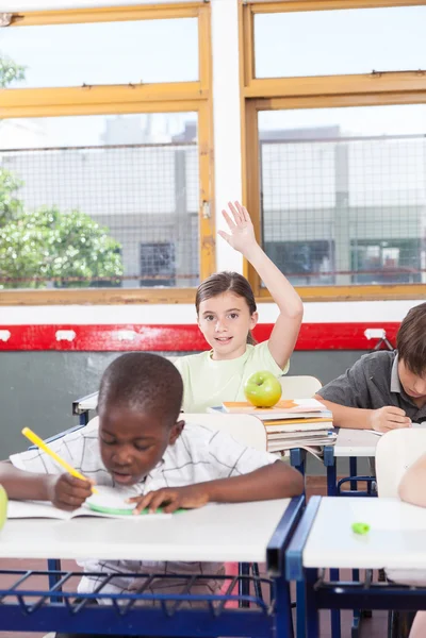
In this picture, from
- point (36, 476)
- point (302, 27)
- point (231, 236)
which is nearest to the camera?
point (36, 476)

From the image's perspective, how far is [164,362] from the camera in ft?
5.15

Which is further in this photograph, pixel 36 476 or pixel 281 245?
pixel 281 245

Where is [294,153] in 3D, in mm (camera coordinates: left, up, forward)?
(-426, 866, 4617)

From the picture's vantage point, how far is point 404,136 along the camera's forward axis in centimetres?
452

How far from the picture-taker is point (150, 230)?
4738 mm

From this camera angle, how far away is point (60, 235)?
4809 millimetres

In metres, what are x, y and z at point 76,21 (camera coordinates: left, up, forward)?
(0.72, 1.57, 4.65)

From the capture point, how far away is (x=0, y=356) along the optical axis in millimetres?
4770

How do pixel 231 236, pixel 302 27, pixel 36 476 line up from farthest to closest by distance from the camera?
pixel 302 27 → pixel 231 236 → pixel 36 476

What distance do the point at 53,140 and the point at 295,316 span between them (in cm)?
229

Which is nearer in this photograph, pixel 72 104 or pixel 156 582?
pixel 156 582

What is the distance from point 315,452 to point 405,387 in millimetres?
425

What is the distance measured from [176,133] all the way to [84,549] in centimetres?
366

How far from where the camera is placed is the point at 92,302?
4.69 metres

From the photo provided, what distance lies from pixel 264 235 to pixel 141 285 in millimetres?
713

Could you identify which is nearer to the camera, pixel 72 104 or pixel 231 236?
pixel 231 236

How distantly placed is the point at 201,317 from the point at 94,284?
1851 millimetres

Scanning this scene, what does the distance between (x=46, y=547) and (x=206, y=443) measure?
430mm

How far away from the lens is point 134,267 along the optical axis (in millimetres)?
4738

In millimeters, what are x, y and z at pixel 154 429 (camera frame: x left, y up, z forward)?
(96, -183, 1466)

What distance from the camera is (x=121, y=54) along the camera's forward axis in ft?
15.2

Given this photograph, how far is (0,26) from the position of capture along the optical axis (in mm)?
4684
